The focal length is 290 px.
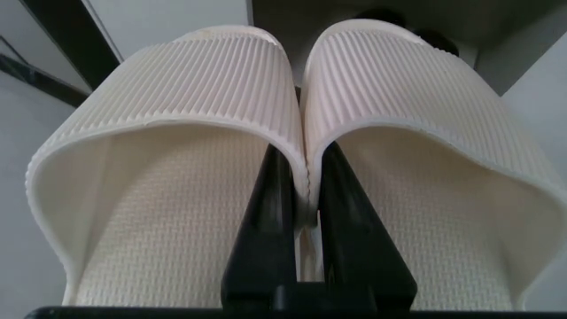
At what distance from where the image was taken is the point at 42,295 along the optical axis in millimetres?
662

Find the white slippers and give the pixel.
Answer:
(177, 159)
